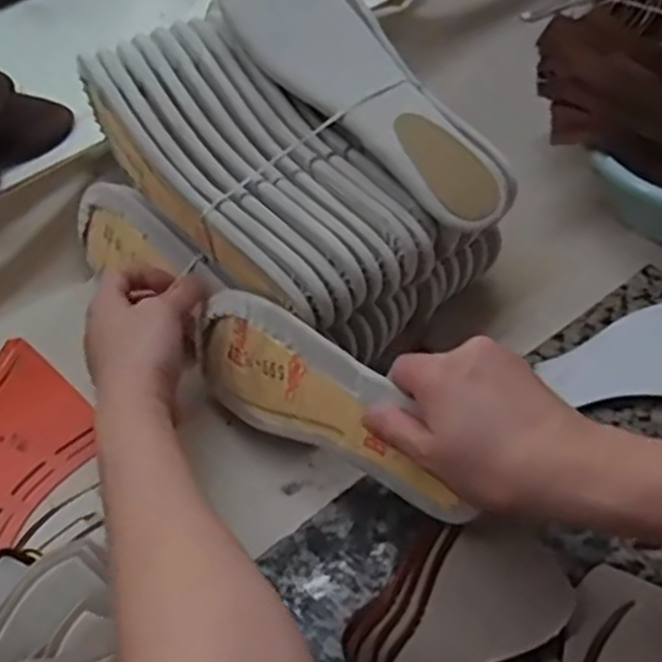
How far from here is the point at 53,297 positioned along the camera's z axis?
23.62 inches

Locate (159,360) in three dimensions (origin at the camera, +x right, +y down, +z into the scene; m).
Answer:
(-0.100, 0.017, 0.439)

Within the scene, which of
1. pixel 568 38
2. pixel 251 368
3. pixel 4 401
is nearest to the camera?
pixel 251 368

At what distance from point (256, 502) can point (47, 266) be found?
0.267 m

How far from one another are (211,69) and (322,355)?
0.662 feet

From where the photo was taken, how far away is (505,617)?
405 mm

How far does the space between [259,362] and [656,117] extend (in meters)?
0.347

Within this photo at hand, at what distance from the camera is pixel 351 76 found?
0.498 m

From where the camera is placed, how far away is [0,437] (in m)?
0.521

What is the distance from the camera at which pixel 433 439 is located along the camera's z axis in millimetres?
370

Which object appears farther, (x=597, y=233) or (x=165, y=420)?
(x=597, y=233)

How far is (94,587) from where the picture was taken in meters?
0.394

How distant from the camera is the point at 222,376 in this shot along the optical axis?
1.659ft

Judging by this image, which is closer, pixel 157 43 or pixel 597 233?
pixel 157 43

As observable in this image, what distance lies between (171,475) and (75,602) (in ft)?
0.304

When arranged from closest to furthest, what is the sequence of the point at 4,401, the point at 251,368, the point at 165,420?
the point at 165,420
the point at 251,368
the point at 4,401

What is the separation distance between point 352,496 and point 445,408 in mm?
129

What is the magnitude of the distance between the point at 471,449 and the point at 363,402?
0.086 m

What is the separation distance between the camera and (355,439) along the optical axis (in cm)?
44.1

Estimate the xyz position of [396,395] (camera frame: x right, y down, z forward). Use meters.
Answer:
(0.036, 0.036, 0.419)

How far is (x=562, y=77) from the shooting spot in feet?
1.899

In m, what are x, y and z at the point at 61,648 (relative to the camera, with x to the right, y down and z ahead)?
(-0.135, 0.159, 0.373)

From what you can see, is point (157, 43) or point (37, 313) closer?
point (157, 43)
